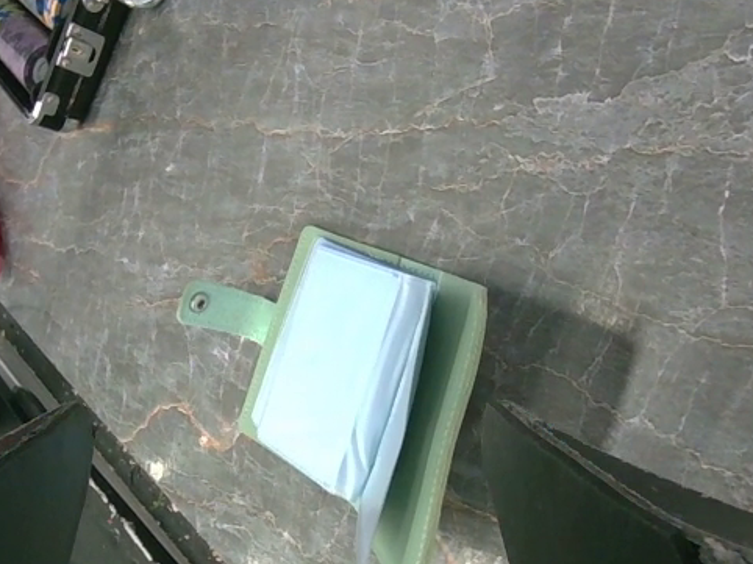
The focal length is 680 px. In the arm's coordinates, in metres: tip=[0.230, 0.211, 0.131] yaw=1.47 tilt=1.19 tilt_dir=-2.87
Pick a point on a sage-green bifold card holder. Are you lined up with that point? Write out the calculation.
Sage-green bifold card holder: at (444, 288)
Going straight down, the gripper lands at: (522, 427)
Error right in the image ≈ -0.019 m
Error up in the image ≈ 0.050 m
Image right, in the arm's axes = (cos(yaw), sin(yaw)) = (cos(1.47), sin(1.47)) = (0.101, 0.995)
Image up, in the arm's axes = (-sin(yaw), cos(yaw)) = (-0.995, 0.101)
Move = error right × image right + error up × image up = -0.019 × (0.101, 0.995) + 0.050 × (-0.995, 0.101) = (-0.052, -0.014) m
Target = tip + move = (0.230, 0.211) + (-0.052, -0.014) = (0.178, 0.197) m
Distance to move = √((-0.052)² + (-0.014)²) = 0.054 m
Lined up (within 0.02 m)? 0.054 ≥ 0.02, so no
